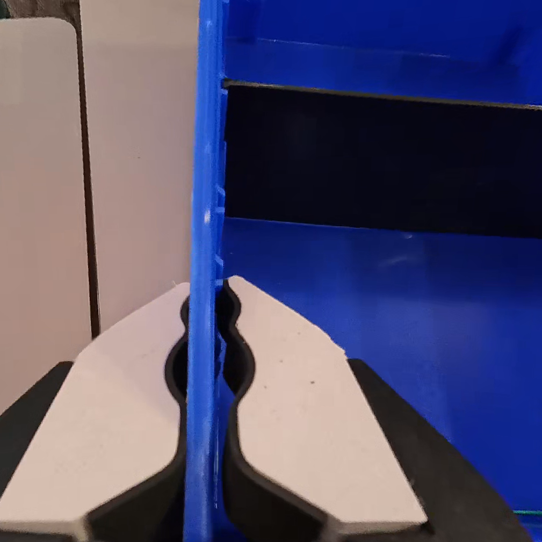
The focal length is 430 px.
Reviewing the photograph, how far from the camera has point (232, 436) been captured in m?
0.073

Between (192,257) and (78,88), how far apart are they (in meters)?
0.306

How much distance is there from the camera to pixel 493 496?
6.8 centimetres

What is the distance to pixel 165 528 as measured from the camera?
0.225 feet

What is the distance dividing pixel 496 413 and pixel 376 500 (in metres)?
0.151

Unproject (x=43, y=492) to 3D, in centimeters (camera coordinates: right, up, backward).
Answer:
(-3.6, -3.5, -5.8)

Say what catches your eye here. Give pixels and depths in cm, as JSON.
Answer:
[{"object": "blue bin", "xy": [207, 152], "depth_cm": 11.7}, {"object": "black divider", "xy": [450, 163], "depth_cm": 18.9}]

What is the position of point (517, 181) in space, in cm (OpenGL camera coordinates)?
(9.7, 3.4, -20.1)

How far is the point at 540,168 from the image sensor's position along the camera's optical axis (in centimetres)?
19.6

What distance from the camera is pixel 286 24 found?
0.274m

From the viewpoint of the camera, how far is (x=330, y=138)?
0.172 meters

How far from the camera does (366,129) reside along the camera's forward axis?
170mm

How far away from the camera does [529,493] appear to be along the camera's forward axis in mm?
178
